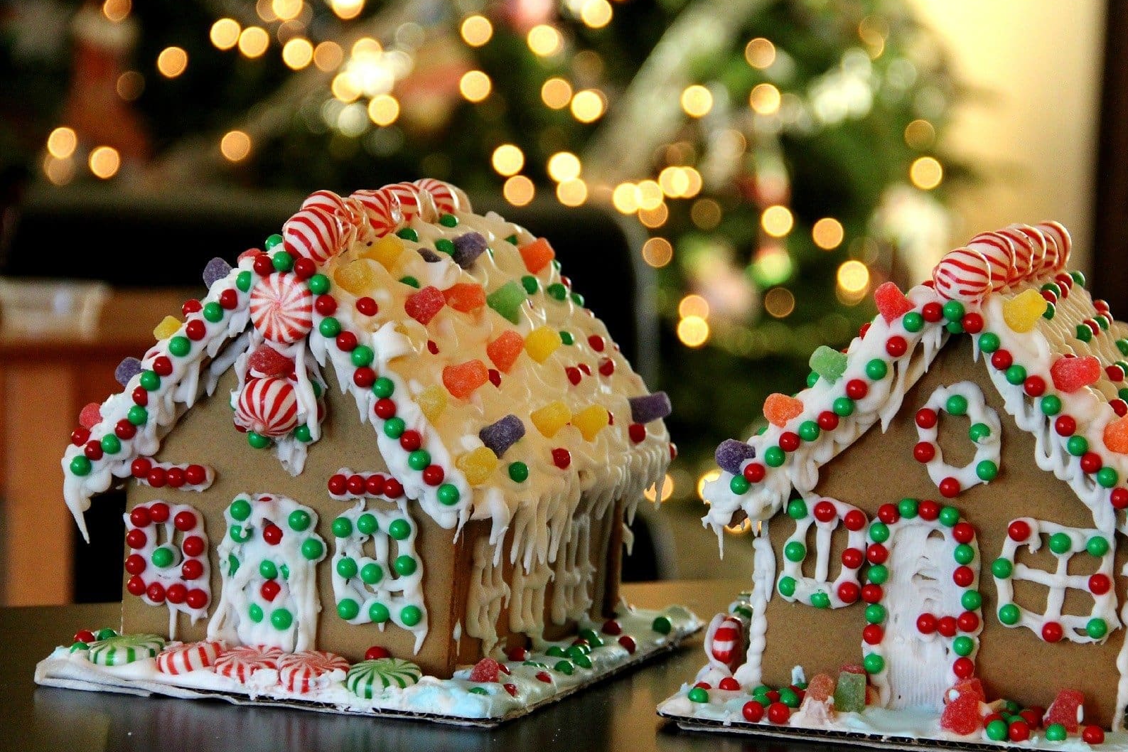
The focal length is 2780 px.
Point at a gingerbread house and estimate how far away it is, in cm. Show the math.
Position in the image: (377, 475)
Edge pixels: (82, 529), (666, 398)
Apparent size = √((666 - 82)² + (529 - 398)²) = 599 px
True size ≈ 21.0 cm
Distance = focal length · true size / apparent size = 2780 · 21.0 / 599 = 97.5 cm
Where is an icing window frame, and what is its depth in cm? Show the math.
Position in the image: (1057, 582)
Edge pixels: (1006, 539), (1118, 629)
Apparent size = √((1118 - 1006)² + (629 - 539)²) = 144 px
True size ≈ 4.8 cm
Distance = focal length · true size / apparent size = 2780 · 4.8 / 144 = 92.7 cm
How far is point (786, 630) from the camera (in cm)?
95.2
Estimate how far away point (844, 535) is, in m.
0.941
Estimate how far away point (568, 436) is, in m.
1.018
